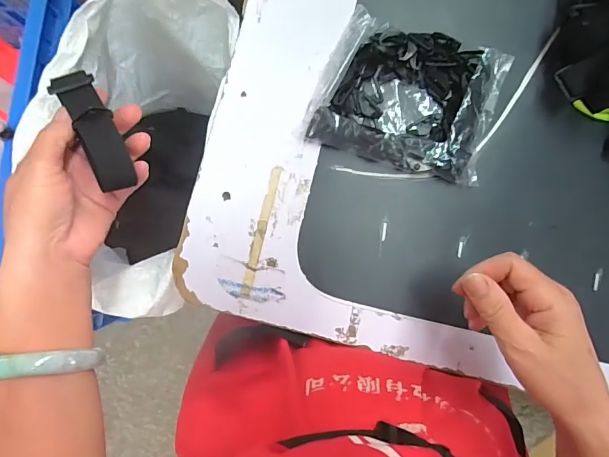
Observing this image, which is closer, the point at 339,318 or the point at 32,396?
the point at 32,396

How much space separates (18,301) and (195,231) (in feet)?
0.53

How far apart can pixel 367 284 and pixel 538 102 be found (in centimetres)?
25.7

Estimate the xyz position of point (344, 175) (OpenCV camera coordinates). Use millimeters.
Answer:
(41, -54, 405)

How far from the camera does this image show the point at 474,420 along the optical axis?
0.33 meters

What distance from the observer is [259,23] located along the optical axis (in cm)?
41.5

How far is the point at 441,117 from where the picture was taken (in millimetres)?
396

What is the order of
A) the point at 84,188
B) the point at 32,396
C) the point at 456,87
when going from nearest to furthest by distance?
1. the point at 32,396
2. the point at 84,188
3. the point at 456,87

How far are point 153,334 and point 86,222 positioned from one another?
90.1 cm

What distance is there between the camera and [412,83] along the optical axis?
1.325ft

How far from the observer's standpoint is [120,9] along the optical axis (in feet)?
1.57

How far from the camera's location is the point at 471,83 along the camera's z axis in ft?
1.25

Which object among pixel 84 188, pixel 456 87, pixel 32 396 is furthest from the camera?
pixel 456 87

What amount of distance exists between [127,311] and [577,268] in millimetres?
495

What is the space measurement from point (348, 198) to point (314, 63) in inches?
5.67

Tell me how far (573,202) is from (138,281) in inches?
19.49

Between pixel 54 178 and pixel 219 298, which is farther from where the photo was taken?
pixel 219 298

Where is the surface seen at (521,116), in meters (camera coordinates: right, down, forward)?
(0.221, -0.114, 0.400)

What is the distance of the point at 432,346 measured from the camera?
396mm

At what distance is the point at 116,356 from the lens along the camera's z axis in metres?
1.10

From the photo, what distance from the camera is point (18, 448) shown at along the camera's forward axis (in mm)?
261

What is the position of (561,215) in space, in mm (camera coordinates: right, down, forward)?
(258, -13, 393)

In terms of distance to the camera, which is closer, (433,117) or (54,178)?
(54,178)
